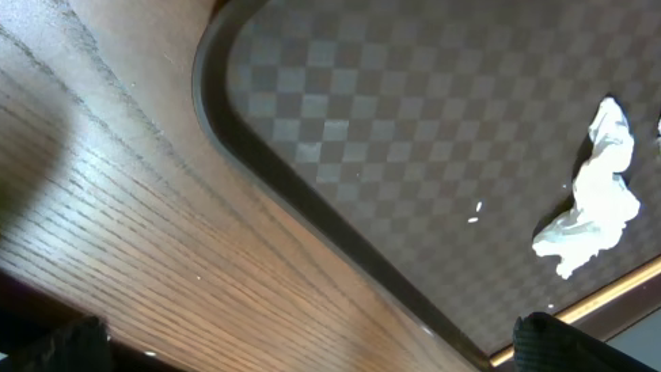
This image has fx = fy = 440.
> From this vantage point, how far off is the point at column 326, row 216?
Roughly 24.7 centimetres.
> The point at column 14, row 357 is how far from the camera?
Roughly 7.2 centimetres.
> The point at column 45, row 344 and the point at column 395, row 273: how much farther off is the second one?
Roughly 21.3 centimetres.
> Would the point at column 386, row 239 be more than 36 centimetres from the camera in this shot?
No.
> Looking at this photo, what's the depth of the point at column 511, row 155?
Roughly 26.1 centimetres.
